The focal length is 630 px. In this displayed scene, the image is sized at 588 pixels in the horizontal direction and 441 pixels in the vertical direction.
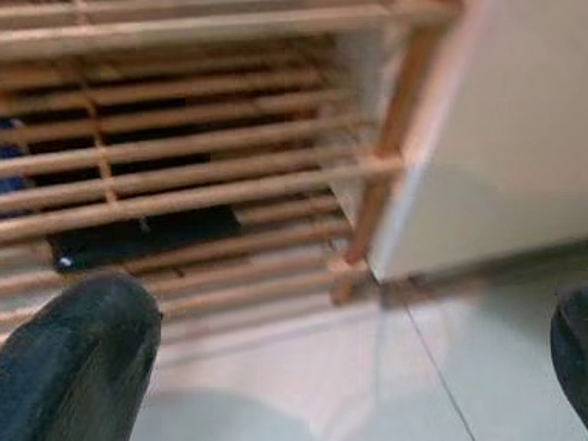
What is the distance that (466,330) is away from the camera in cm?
85.9

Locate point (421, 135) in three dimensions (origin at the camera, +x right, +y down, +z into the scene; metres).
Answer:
(0.125, -0.083, 0.614)

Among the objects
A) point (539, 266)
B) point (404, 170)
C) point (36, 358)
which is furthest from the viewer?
point (539, 266)

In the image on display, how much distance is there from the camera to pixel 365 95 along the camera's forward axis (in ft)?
2.319

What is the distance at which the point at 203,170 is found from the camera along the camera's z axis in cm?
64.5

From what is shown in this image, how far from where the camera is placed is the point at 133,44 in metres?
0.452

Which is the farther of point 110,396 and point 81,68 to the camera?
point 81,68

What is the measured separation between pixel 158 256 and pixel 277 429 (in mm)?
267

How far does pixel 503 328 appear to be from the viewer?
0.867 meters

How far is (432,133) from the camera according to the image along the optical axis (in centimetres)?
60.1

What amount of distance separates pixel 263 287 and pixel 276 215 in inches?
3.93

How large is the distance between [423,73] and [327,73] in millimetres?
214

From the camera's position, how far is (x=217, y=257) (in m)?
0.844

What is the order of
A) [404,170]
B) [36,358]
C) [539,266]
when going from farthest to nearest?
[539,266], [404,170], [36,358]

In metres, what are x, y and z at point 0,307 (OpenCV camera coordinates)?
(-0.358, 0.106, 0.762)

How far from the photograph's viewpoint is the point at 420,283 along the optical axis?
2.931 ft

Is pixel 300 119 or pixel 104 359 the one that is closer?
pixel 104 359

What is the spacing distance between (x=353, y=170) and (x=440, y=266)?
0.247 meters

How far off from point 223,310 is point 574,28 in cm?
52.4

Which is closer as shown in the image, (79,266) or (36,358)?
(36,358)

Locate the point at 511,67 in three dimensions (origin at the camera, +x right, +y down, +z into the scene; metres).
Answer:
(0.193, -0.135, 0.556)

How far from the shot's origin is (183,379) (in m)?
0.751

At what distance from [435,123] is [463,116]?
0.088 feet
